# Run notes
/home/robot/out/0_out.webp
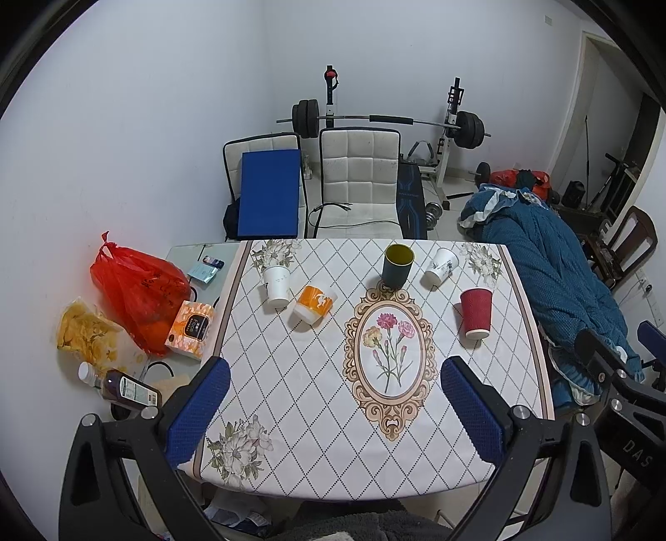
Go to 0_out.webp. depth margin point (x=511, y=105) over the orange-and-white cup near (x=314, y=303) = 93.1 cm
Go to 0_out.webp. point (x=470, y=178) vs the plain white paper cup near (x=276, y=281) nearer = The plain white paper cup near (x=276, y=281)
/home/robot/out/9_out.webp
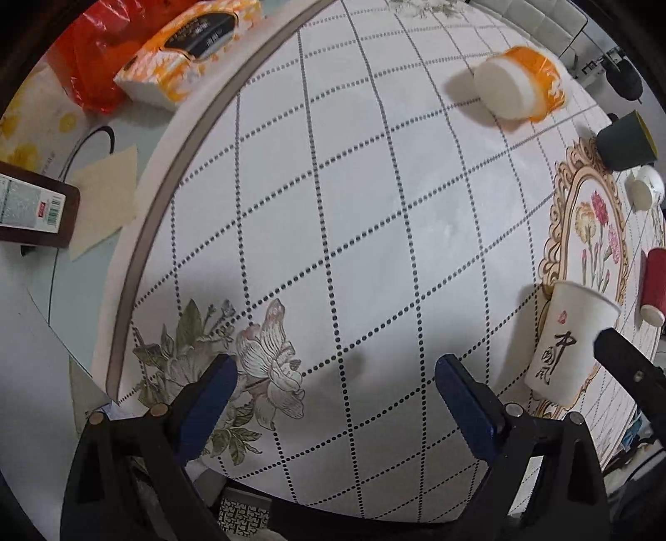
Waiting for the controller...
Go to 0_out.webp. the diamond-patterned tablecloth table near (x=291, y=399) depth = 49.4 cm
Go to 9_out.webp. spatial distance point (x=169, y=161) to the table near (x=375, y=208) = 17.0 cm
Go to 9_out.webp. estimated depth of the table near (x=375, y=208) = 16.4 cm
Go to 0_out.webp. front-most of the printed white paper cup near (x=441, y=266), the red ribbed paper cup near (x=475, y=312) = The red ribbed paper cup
